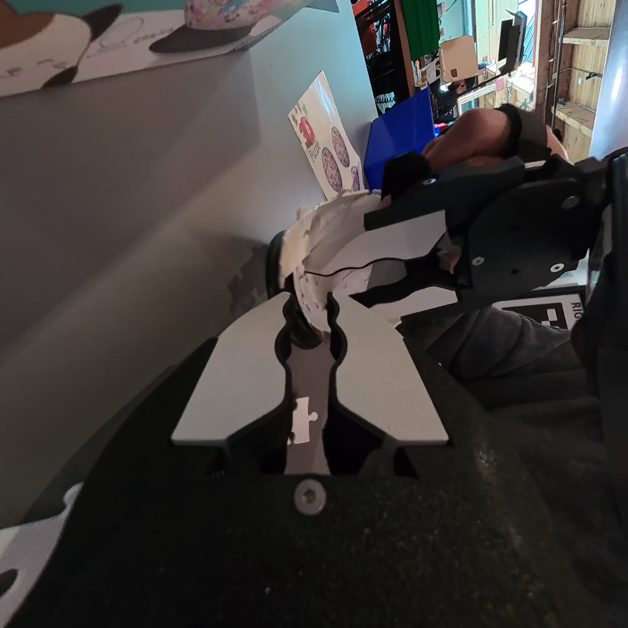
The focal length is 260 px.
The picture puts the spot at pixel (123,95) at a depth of 10.2 centimeters.
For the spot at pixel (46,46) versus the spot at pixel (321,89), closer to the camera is the spot at pixel (46,46).
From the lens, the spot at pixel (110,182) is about 9.4 centimeters away.
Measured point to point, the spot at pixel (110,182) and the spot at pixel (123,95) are 3.8 centimeters apart.
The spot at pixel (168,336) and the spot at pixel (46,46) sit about 8.5 centimeters from each other.
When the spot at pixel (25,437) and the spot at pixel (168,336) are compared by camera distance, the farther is the spot at pixel (168,336).
